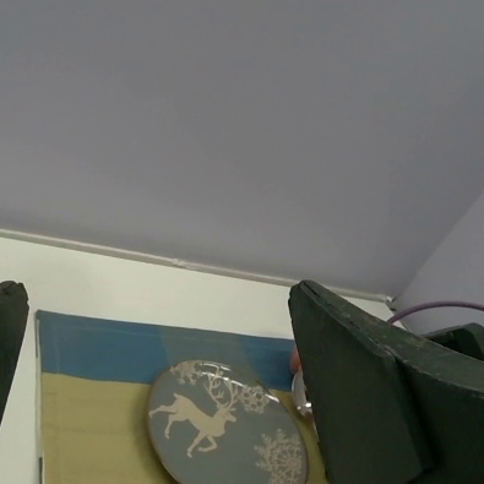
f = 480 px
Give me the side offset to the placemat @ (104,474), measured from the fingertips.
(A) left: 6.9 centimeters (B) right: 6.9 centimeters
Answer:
A
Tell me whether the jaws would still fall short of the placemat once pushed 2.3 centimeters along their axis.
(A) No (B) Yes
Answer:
B
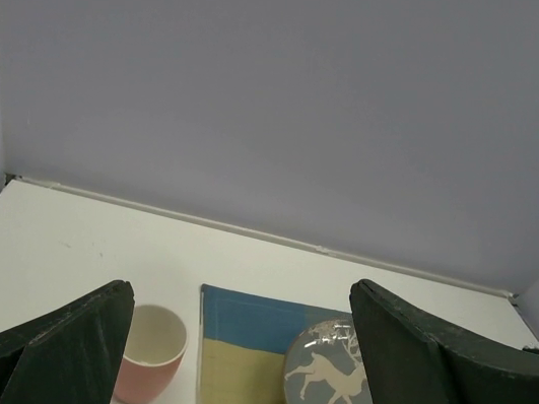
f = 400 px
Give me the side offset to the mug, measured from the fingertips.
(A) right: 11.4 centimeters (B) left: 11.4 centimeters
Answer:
B
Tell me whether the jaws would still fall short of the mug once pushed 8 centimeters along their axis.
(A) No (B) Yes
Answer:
B
